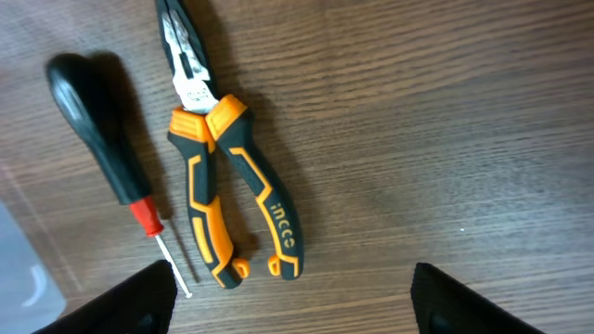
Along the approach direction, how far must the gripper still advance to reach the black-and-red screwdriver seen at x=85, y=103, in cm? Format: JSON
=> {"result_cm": 6.3}
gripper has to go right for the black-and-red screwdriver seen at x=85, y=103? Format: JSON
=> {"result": false}
